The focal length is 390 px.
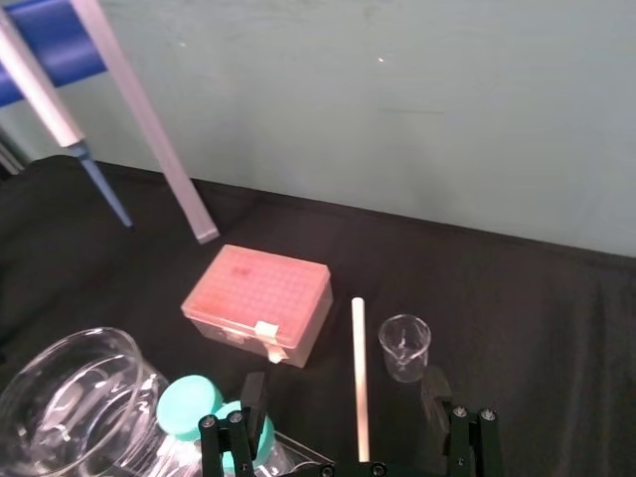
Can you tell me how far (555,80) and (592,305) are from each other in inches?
14.03

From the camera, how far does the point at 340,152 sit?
80.4cm

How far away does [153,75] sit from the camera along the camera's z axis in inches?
33.59

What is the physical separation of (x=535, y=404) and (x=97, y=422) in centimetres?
32.9

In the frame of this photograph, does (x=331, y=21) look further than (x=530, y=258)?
Yes

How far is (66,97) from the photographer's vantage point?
105.3cm

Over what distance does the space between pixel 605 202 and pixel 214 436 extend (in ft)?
2.396

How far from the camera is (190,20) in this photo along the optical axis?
0.716 meters

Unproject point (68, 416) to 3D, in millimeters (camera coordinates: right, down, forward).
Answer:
(-179, 121, 273)

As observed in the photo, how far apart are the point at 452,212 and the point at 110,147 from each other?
38.60 inches

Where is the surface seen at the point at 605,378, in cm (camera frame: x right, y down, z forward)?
(22.7, 10.7, 31.0)

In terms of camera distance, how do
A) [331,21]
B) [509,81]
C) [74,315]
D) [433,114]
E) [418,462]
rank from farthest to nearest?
[433,114]
[331,21]
[509,81]
[74,315]
[418,462]

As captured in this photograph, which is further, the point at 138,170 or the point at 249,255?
the point at 138,170

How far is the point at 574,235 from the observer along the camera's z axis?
71.6 cm

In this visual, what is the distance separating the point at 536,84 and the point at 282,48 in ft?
1.356

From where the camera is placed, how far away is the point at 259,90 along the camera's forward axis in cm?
77.0

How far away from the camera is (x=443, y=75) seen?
60.4 centimetres

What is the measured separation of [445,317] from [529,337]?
0.072m

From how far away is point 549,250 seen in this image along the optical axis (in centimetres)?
40.0

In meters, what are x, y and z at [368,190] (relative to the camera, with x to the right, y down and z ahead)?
(0.100, -0.118, 0.849)

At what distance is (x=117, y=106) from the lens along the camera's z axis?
3.246 ft

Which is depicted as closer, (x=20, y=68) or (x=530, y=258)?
(x=20, y=68)

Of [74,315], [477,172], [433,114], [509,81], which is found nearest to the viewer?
[74,315]
